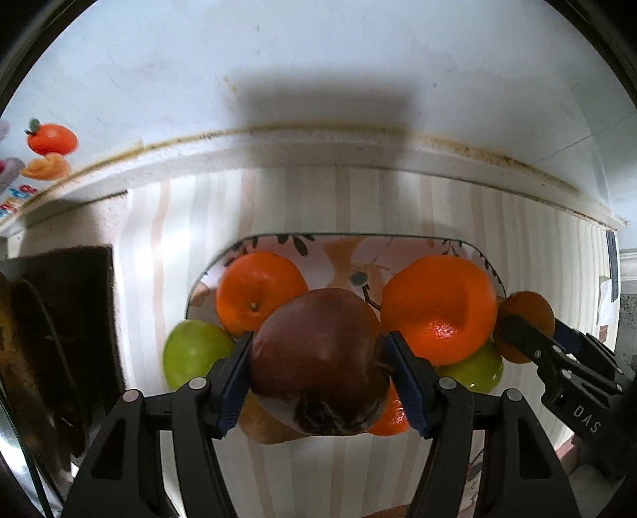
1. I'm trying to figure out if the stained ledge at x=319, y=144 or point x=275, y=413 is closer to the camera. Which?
point x=275, y=413
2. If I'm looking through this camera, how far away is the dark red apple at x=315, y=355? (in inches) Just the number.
3.1
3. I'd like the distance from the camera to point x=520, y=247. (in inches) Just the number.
8.3
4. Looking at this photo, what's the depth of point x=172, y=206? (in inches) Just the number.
7.4
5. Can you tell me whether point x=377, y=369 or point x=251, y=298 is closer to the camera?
point x=377, y=369
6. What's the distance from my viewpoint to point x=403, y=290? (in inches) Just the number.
5.5
